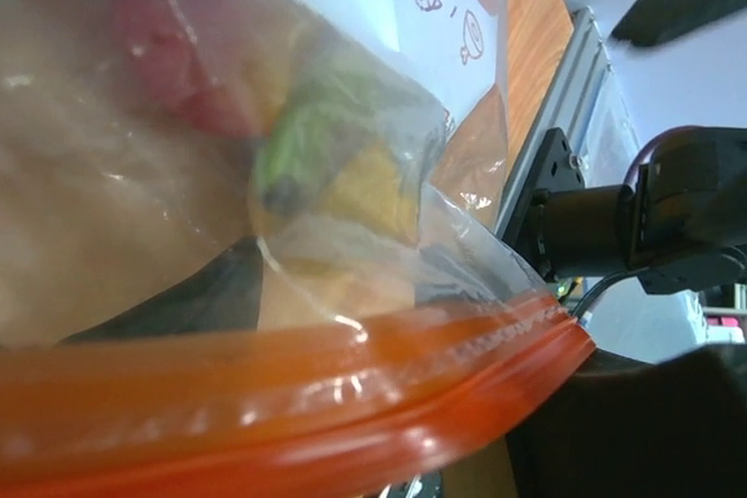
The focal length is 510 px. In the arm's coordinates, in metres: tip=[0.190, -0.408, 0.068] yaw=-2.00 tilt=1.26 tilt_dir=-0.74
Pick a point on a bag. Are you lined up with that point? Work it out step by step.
Bag: pixel (232, 27)
Spot straight below the gripper: (229, 266)
Gap right in the picture ~ -0.014 m
Gap up in the picture ~ 0.089 m
Picture right, in the arm's axes = (cos(yaw), sin(yaw)) = (cos(-2.00), sin(-2.00)) = (-0.416, -0.909)
Picture up, in the arm's axes = (-sin(yaw), cos(yaw)) = (0.909, -0.416)
Move = gap right * picture right + gap up * picture up = -0.014 * (-0.416, -0.909) + 0.089 * (0.909, -0.416) = (0.087, -0.024) m
New position = tip + move = (0.190, -0.408) + (0.087, -0.024) = (0.277, -0.432) m
Length of the move = sqrt(0.087**2 + (-0.024)**2) = 0.090 m
Lined up (within 0.02 m)? 0.090 >= 0.02, so no
